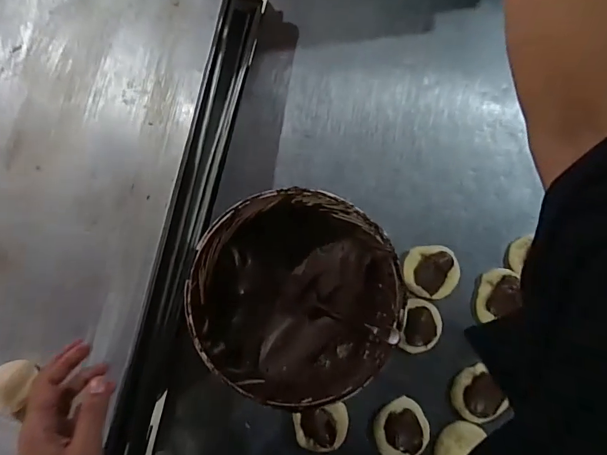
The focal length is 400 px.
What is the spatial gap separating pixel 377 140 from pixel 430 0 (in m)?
0.239

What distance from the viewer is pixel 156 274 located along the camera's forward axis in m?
0.474

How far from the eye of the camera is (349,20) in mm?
615

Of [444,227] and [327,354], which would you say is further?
[444,227]

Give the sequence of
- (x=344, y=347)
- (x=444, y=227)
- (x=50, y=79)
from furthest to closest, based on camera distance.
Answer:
(x=444, y=227), (x=50, y=79), (x=344, y=347)

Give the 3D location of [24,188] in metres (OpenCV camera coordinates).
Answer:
(-0.353, -0.049, 0.487)

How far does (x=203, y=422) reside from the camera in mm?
556

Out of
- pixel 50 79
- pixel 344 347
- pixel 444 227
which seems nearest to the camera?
pixel 344 347

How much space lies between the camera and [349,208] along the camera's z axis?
1.422ft

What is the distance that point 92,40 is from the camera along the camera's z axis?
20.30 inches

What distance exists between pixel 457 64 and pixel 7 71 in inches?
25.46

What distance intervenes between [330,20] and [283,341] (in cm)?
48.3

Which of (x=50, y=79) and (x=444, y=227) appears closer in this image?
(x=50, y=79)

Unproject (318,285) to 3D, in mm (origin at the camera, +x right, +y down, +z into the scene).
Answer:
(17, 67, 475)

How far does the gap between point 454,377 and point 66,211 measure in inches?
21.90

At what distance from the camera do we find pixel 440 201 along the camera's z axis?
2.012 feet

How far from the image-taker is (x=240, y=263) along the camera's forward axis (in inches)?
19.58

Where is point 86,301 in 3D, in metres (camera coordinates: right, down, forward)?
(-0.263, 0.089, 0.477)

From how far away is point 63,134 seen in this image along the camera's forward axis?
50.1cm

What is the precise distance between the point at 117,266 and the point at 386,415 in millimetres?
404

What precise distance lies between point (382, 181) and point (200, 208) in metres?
0.271

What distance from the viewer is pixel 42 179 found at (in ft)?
1.611
